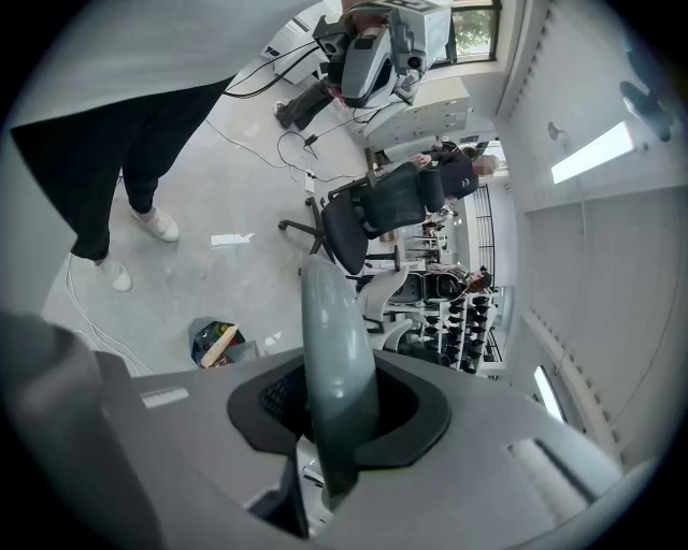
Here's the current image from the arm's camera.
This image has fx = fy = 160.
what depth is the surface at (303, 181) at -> about 130.9 centimeters
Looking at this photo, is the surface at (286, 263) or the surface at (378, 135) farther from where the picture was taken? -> the surface at (378, 135)
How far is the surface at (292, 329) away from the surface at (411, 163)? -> about 152.8 centimeters
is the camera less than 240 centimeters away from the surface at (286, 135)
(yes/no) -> yes
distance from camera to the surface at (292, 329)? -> about 115.3 centimeters
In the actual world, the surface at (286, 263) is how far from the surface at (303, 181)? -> about 76.7 centimeters
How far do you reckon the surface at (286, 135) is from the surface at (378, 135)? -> about 186.1 centimeters
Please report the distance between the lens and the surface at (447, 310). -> about 252.1 centimeters
